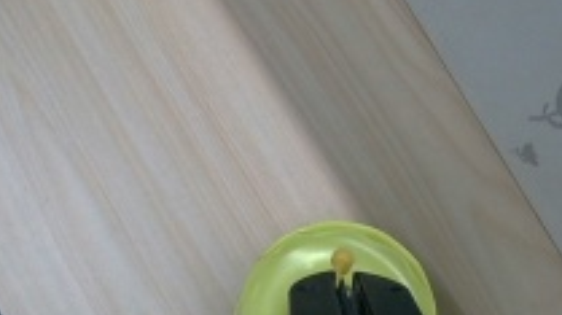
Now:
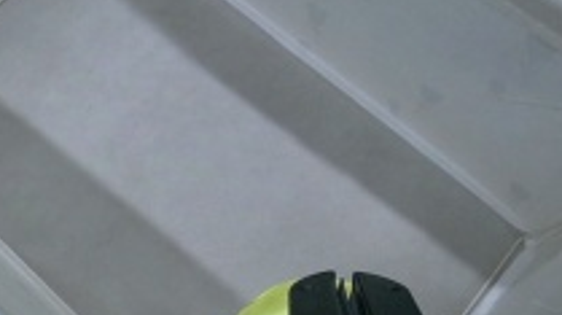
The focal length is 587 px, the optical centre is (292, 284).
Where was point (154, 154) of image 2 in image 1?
out of view
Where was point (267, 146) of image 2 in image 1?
out of view
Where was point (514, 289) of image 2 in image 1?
out of view
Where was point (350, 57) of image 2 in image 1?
out of view
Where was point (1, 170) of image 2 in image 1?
out of view
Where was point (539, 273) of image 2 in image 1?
out of view
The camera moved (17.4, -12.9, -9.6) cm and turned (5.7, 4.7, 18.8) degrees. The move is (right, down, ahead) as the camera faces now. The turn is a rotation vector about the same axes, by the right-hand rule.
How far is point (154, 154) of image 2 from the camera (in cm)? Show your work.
Match in image 1: out of view, so can't triangulate
Depth ≈ 44.7 cm
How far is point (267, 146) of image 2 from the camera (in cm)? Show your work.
Match in image 1: out of view, so can't triangulate
Depth ≈ 45.0 cm
